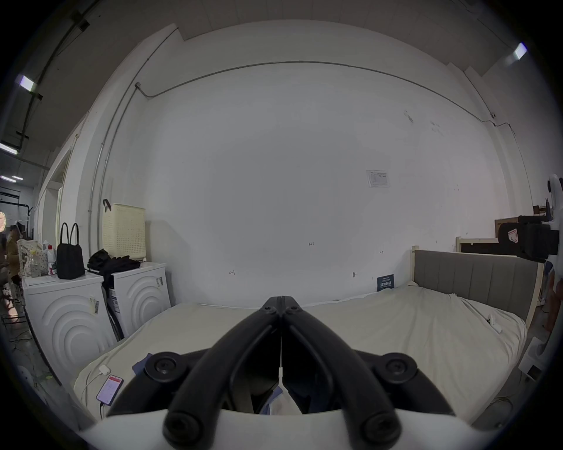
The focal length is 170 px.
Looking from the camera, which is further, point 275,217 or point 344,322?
point 275,217

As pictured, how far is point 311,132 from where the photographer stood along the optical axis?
4.374ft

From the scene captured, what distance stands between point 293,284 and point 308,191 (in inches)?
29.19

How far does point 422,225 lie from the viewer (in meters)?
1.24

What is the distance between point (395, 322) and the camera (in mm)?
663

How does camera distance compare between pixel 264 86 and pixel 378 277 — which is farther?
pixel 264 86

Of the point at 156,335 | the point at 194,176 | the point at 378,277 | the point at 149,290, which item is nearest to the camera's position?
the point at 156,335

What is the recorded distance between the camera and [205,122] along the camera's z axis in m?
1.40

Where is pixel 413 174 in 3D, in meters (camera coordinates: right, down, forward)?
(1.316, -0.510, 1.275)

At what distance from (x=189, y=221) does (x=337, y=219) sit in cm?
125.9

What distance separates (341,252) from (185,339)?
121.3 cm

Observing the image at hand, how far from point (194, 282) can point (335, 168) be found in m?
1.56

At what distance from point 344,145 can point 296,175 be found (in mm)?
533

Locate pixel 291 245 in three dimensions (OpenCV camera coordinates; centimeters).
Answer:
(7.6, 15.6, 127.3)

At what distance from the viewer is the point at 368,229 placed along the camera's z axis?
1259 mm

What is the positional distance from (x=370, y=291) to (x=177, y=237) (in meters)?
1.75

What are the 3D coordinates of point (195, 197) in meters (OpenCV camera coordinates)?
(-0.761, -0.247, 1.339)

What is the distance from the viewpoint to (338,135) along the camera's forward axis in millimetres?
1322

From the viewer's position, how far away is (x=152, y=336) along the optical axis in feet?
1.92

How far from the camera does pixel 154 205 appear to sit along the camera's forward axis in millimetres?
1358

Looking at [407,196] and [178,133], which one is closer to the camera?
[407,196]

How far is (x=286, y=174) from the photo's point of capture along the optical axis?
1.32 m

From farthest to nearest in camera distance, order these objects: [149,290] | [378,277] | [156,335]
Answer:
[378,277], [149,290], [156,335]
